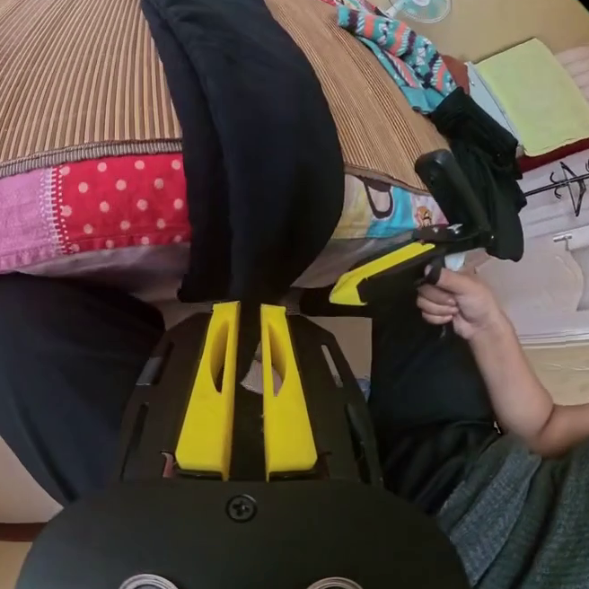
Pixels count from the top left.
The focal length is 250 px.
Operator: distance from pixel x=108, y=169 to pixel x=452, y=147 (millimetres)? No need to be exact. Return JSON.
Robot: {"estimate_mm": 1130}
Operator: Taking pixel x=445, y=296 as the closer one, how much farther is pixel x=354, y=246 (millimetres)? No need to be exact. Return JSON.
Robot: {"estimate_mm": 197}
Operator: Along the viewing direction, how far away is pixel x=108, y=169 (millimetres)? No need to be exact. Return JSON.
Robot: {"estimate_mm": 170}
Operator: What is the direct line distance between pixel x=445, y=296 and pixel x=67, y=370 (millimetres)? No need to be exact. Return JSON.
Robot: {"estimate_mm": 352}
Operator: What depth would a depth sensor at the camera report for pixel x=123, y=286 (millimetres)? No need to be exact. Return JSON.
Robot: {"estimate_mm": 299}
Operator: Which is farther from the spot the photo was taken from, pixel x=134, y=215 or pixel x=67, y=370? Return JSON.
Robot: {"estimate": "pixel x=134, y=215"}
